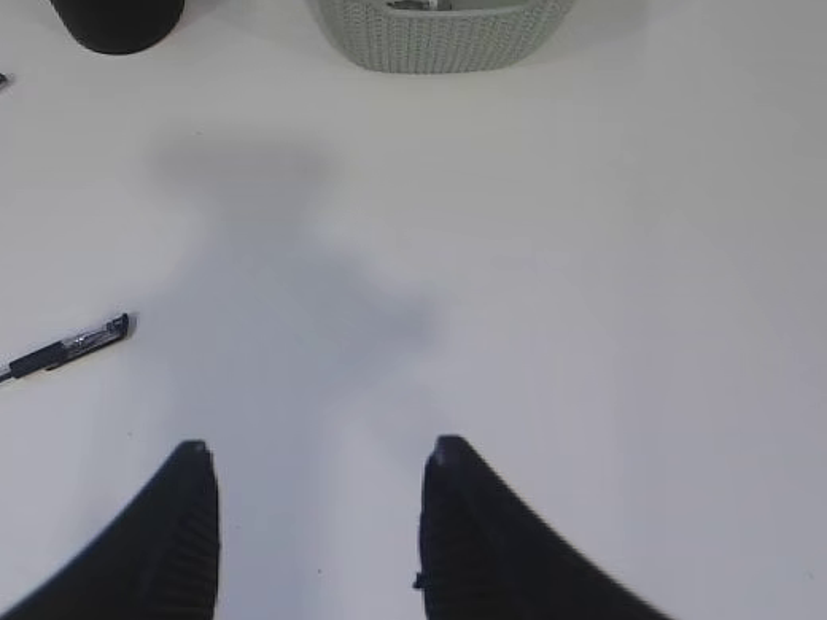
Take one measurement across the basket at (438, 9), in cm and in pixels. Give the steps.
Actual size: about 12.9 cm
Endpoints: (320, 9), (568, 9)
Size in pixels = 568 - 320 = 248 px
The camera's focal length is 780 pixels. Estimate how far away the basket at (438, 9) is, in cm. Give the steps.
Distance from the camera = focal length * actual size / size in pixels = 780 * 12.9 / 248 = 40.6 cm
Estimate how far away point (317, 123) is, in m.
0.465
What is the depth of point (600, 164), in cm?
44.4
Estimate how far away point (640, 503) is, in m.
0.393
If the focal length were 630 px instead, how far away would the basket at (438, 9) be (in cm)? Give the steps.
Distance from the camera = focal length * actual size / size in pixels = 630 * 12.9 / 248 = 32.8 cm
